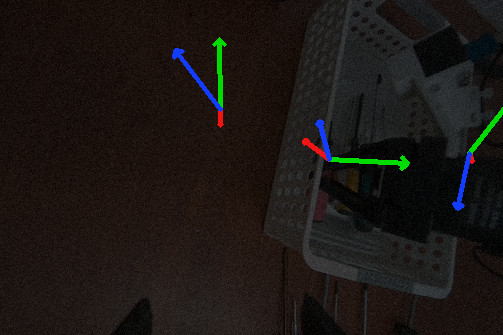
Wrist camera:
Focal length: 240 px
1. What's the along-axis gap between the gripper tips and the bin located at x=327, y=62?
0.193 meters
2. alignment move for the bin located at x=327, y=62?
Right by 0.101 meters, up by 0.072 meters
